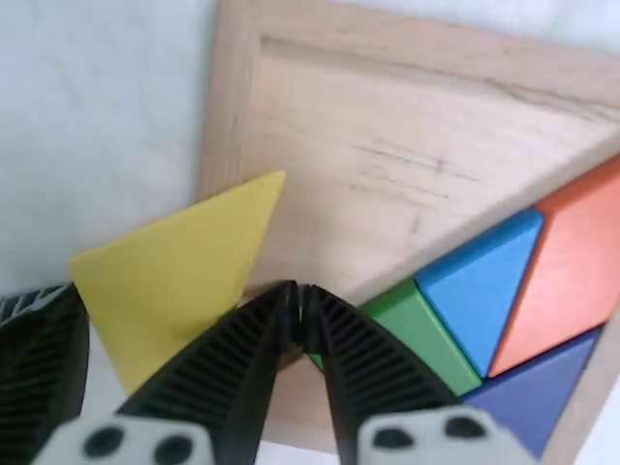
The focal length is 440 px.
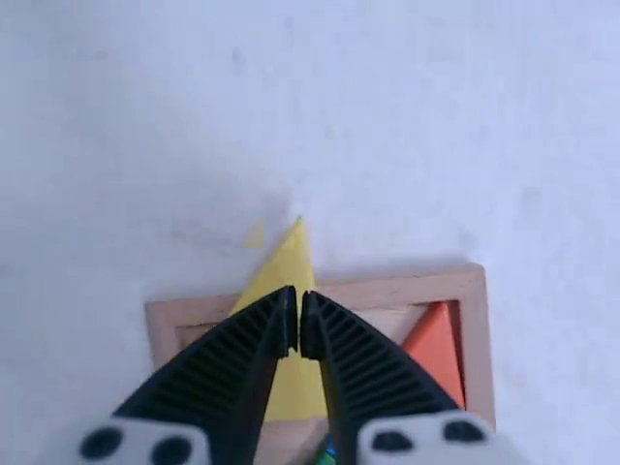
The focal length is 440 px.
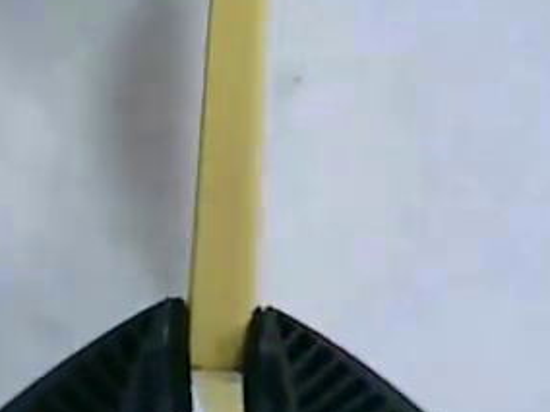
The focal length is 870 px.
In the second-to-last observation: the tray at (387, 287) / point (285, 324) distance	5 centimetres
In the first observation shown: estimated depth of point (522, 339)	12 centimetres
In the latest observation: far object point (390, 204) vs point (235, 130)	Point (390, 204)
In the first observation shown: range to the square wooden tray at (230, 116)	10 centimetres
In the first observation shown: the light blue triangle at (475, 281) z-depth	11 centimetres
